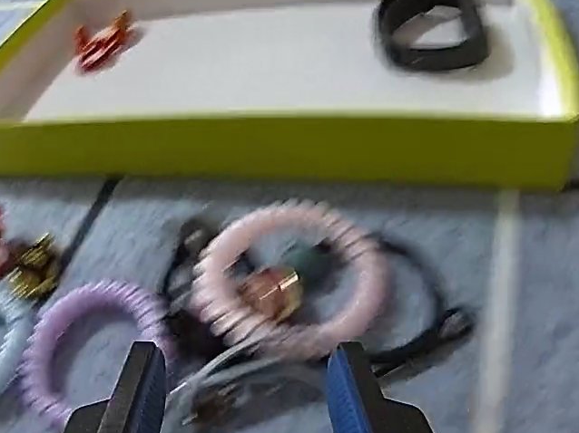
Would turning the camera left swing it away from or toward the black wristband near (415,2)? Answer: away from
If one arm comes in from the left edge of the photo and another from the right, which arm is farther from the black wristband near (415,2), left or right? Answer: left
